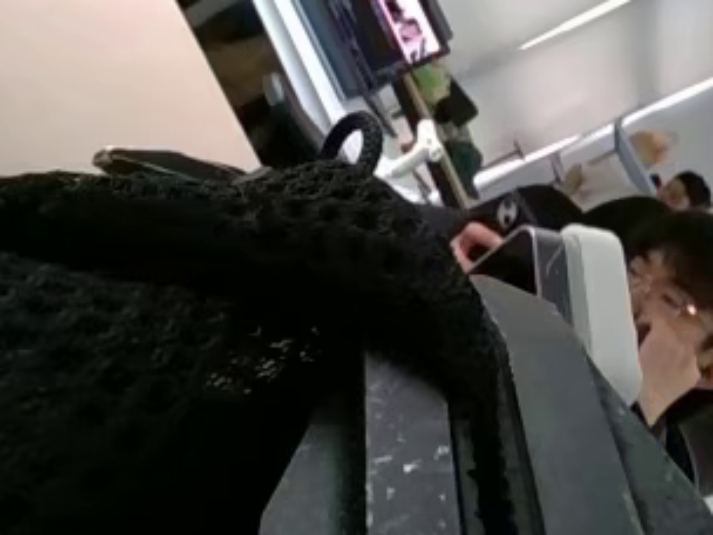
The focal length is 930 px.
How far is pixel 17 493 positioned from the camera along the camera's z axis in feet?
0.218

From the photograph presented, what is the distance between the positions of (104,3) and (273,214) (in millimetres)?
504

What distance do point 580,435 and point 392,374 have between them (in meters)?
0.015

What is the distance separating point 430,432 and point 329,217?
21 millimetres

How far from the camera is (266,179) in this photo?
8.4cm

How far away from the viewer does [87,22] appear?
0.499m

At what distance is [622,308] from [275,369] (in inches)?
5.37

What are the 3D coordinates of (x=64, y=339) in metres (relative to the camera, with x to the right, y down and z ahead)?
(-0.023, 0.006, 0.072)

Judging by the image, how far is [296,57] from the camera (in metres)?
1.492

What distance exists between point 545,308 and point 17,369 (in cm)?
4.5

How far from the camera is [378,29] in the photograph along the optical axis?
5.835 feet

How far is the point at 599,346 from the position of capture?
7.45 inches

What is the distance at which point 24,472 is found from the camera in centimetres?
6.7

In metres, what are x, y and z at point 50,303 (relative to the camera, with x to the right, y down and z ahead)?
(-0.024, 0.003, 0.073)

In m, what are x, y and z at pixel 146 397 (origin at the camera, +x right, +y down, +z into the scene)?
(-0.016, 0.010, 0.071)

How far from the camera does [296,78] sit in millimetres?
1505

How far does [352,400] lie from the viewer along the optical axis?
74 mm
